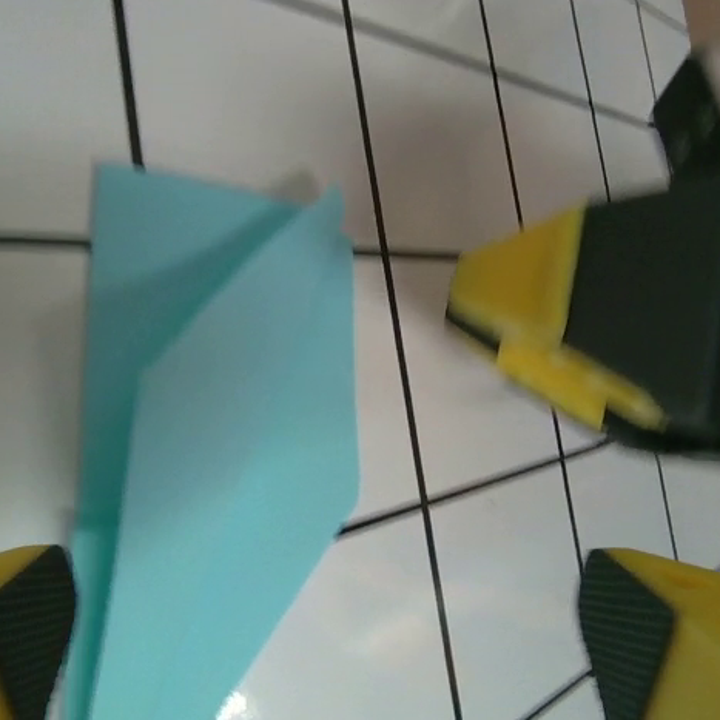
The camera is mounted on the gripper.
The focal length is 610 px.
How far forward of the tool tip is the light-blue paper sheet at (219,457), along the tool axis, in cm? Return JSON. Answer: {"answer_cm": 8.3}
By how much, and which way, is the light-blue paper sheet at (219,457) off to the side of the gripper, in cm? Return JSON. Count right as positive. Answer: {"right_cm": -3.2}
